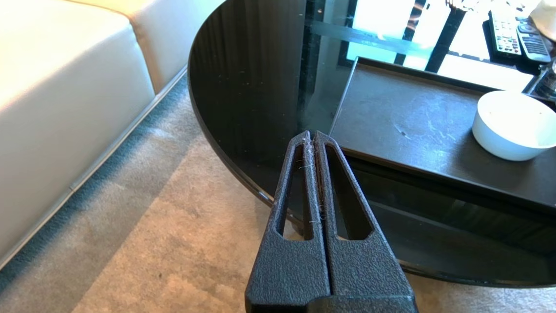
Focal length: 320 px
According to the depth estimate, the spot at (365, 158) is 44.6 centimetres from the camera.
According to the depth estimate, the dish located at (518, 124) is 50.6 centimetres from the camera.
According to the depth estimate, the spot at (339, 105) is 52.9 centimetres from the camera.
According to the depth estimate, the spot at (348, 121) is 50.8 centimetres from the camera.
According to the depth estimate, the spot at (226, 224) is 87.9 centimetres from the camera.
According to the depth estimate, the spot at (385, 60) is 63.2 centimetres from the camera.
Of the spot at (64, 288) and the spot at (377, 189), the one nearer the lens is the spot at (377, 189).
